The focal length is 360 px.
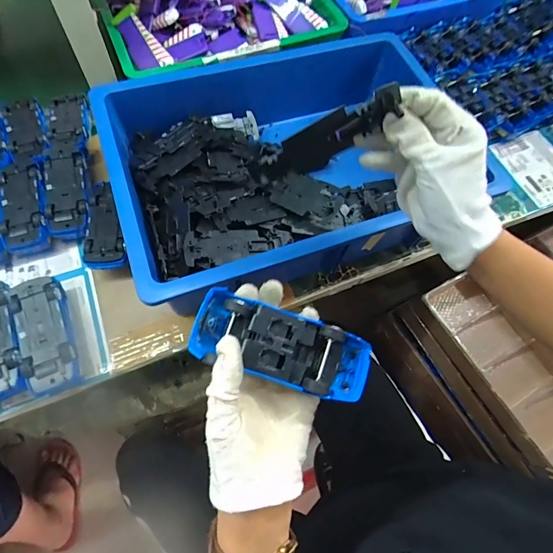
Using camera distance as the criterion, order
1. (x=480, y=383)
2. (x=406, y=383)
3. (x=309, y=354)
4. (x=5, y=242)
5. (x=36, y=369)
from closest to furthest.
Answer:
(x=309, y=354), (x=36, y=369), (x=5, y=242), (x=480, y=383), (x=406, y=383)

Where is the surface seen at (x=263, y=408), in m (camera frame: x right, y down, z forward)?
(-0.010, 0.098, 0.271)

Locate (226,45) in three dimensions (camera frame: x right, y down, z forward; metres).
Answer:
(-0.080, -0.365, 0.576)

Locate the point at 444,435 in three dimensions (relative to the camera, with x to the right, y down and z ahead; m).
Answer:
(0.346, 0.328, 0.752)

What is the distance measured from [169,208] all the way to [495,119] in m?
0.55

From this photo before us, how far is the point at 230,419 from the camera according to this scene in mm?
237

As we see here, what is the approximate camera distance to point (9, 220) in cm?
45.6

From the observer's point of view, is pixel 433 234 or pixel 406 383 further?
pixel 406 383

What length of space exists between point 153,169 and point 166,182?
0.085 ft

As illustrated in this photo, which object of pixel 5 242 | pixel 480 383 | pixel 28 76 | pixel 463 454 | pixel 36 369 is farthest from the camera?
pixel 28 76

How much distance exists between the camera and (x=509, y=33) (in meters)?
0.71

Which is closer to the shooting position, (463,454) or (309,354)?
(309,354)

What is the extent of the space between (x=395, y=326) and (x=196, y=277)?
1.727 feet

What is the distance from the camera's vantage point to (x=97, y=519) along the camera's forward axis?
97.4cm

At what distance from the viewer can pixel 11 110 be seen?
53.9 centimetres

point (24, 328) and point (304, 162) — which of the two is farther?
point (304, 162)

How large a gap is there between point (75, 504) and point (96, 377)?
798 millimetres

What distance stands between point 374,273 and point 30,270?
1.490ft

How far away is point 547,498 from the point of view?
0.26 meters

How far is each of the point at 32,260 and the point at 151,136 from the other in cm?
23.3

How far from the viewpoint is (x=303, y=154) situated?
0.54 m

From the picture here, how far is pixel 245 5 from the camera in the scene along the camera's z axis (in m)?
0.59

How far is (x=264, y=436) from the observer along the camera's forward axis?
0.26m
